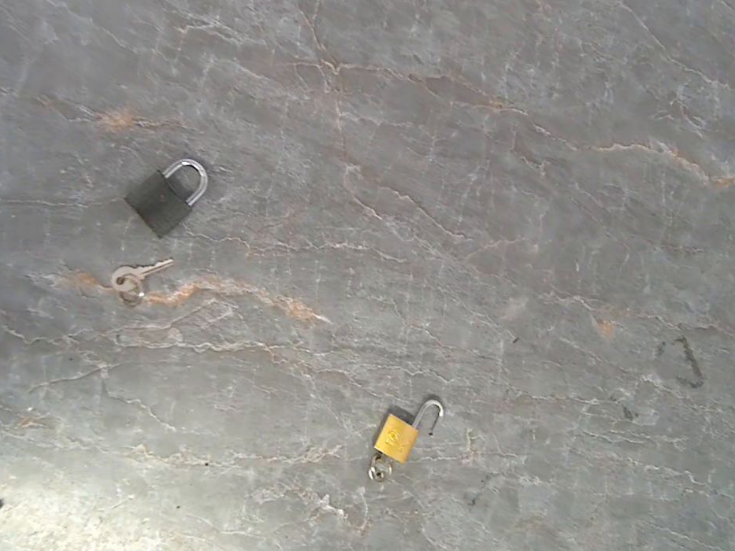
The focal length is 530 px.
### The loose key @ (137, 279) and the surface at (449, 302): which is further from the camera?
Looks like the surface at (449, 302).

### Between the black padlock @ (165, 197) and the surface at (662, 508), what's closest to the camera?
The black padlock @ (165, 197) is nearer the lens.

### Pick the nearer of the surface at (350, 480) and the surface at (629, 334).
The surface at (350, 480) is in front.

### Range to the brass padlock @ (397, 436)? Measure in meters.
0.362 meters from the camera.

### What's the straight distance from the brass padlock @ (397, 436) over to the loose key @ (137, 279)? Measure in meters.
Straight line: 0.198 meters.

### The surface at (257, 283) — depth? Measure in meters.
That's 0.355 meters.

### Guess how far the surface at (224, 116) is from the lens. Measure in meters.
Around 0.358 meters.

